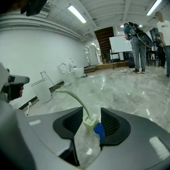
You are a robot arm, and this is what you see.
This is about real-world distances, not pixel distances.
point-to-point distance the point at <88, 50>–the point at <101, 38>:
1.9 meters
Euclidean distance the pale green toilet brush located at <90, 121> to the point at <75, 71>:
2.1 meters
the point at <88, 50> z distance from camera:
4.5 meters
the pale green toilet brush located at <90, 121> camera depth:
0.3 meters
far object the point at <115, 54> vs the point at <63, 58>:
the point at <115, 54>
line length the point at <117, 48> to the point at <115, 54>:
1.2 meters
